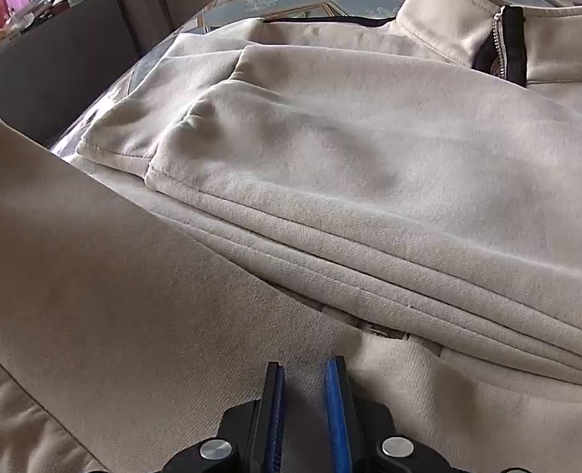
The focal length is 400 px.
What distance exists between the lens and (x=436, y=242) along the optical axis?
0.131 m

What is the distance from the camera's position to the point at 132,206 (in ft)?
0.548

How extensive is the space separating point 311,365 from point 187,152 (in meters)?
0.123

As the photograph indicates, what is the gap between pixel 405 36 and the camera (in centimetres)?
27.7

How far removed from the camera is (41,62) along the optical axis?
41.69 inches

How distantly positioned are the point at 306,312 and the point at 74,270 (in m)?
0.096

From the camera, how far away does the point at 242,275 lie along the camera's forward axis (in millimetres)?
148

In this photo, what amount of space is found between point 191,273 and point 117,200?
5.6cm

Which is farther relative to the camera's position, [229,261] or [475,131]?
[475,131]

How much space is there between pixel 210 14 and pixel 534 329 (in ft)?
1.455

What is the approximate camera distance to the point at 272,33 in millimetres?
302

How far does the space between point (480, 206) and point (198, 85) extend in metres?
0.180

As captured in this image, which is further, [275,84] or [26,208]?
[275,84]

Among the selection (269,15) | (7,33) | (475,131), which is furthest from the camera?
(7,33)

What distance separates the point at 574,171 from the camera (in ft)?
0.525

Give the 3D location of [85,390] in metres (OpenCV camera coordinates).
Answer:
(-0.076, 0.054, 0.122)

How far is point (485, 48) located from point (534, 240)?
0.172 meters

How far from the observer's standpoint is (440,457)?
68 mm

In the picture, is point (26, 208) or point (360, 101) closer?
point (26, 208)

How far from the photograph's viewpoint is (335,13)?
0.354 metres

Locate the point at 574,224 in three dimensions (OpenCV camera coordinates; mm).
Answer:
(126, -9, 143)

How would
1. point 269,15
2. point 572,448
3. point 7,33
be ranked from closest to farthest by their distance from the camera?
point 572,448
point 269,15
point 7,33

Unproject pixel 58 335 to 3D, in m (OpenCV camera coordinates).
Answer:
(-0.092, 0.036, 0.133)
